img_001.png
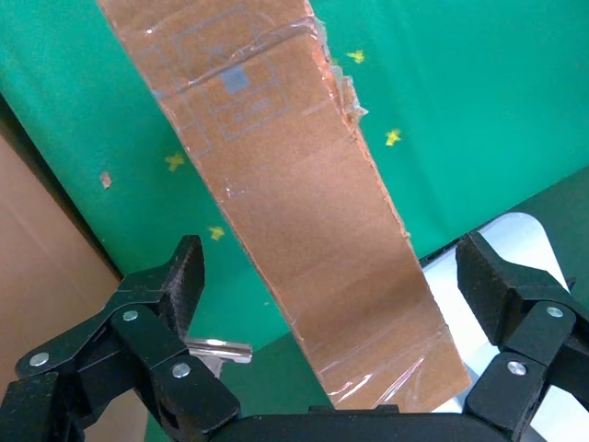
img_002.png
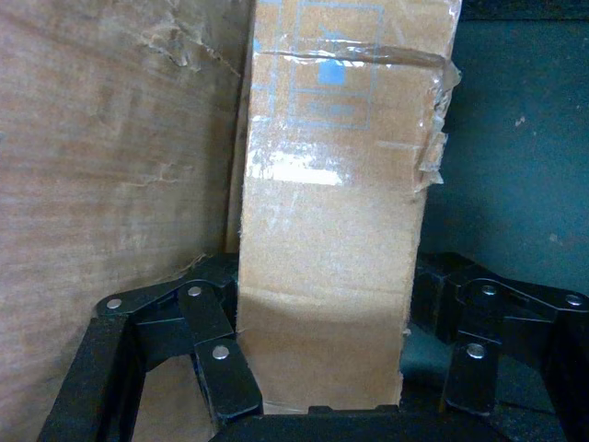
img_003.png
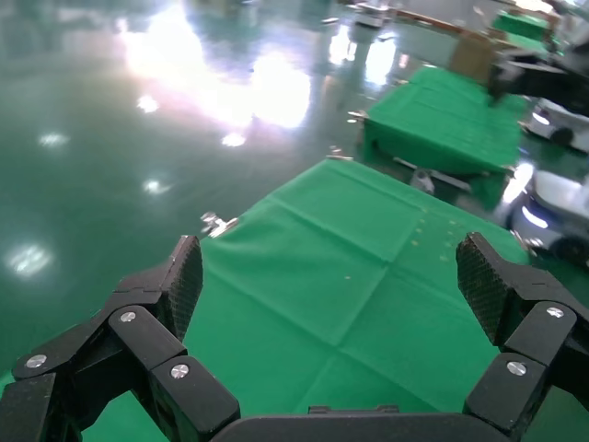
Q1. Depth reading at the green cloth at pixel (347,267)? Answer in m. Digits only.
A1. 0.819

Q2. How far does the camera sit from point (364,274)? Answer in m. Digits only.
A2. 0.814

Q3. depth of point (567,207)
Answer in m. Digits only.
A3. 2.142

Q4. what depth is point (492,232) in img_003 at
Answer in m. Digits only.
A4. 1.050

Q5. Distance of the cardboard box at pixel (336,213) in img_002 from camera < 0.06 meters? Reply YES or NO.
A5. NO

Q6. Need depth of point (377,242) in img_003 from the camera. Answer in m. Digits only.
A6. 0.907

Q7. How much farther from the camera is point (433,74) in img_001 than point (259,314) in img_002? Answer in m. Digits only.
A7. 0.165

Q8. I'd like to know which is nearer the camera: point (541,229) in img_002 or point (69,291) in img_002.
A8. point (69,291) in img_002

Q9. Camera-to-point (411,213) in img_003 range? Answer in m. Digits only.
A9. 1.038

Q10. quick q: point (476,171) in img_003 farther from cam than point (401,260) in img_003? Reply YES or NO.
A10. YES

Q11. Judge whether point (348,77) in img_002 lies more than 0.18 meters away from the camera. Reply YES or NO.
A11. NO

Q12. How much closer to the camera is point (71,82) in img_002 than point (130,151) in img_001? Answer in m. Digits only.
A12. 0.177

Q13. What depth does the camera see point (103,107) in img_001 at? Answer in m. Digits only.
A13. 0.264

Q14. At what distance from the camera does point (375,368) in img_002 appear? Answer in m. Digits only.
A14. 0.124

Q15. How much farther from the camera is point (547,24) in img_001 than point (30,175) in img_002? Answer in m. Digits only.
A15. 0.208

